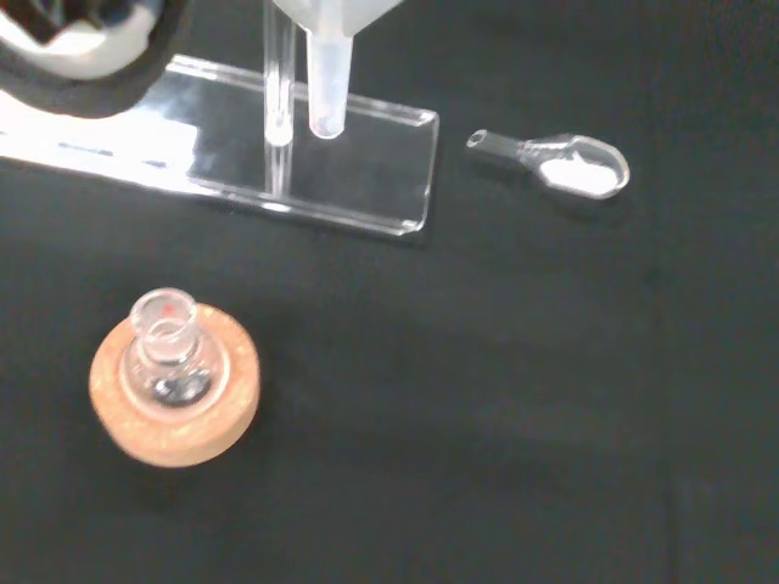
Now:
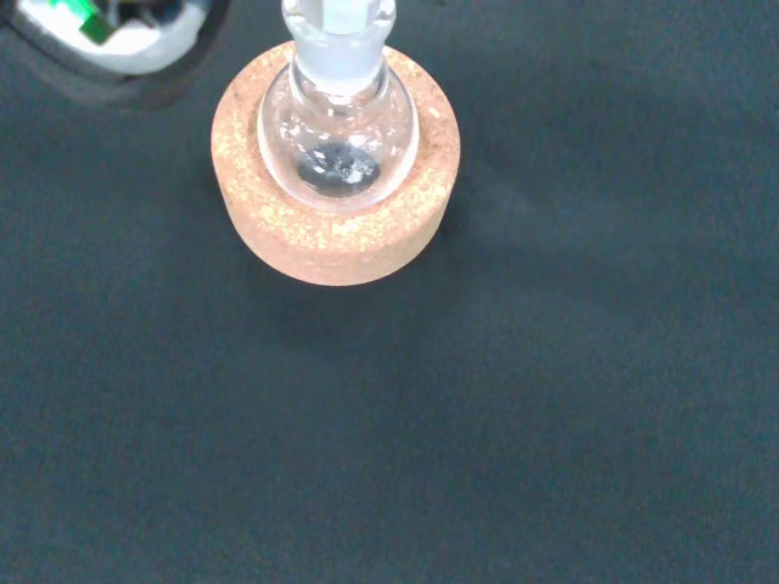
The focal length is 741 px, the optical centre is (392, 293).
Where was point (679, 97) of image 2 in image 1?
[414, 319]
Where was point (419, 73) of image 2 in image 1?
[231, 325]
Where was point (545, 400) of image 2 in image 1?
[322, 535]
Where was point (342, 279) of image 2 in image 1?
[182, 462]
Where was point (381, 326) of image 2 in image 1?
[210, 493]
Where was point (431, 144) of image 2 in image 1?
[238, 371]
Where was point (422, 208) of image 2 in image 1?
[232, 414]
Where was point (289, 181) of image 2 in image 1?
[142, 403]
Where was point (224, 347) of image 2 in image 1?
[99, 517]
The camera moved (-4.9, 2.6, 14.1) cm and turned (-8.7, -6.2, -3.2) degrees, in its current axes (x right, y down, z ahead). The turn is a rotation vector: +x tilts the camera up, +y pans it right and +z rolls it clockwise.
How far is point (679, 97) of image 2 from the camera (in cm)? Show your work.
In image 1: (414, 319)
Lens distortion: small
Without the rotation = (414, 319) rotated by (8.7, 6.2, 3.2) degrees = (497, 209)
Disparity in x = 497 - 679 = -182 px
Pixels from centre = 497 - 392 = 105 px
Depth = (focal length × move right - pixels from centre × move ahead) / disparity = (741 × (-4.9) - 105 × 14.1) / (-182) = (-3630.9 - 1480.5) / (-182) = -5111.4 / (-182) = 28.1 cm
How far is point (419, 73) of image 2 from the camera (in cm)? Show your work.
In image 1: (231, 325)
Lens distortion: small
Without the rotation = (231, 325) rotated by (8.7, 6.2, 3.2) degrees = (314, 206)
Disparity in y = 206 - 73 = 133 px
Pixels from centre = 206 - 293 = -87 px
Depth = (focal length × move down - pixels from centre × move ahead) / disparity = (741 × 2.6 - (-87) × 14.1) / 133 = (1926.6 - (-1226.7)) / 133 = 3153.3 / 133 = 23.7 cm
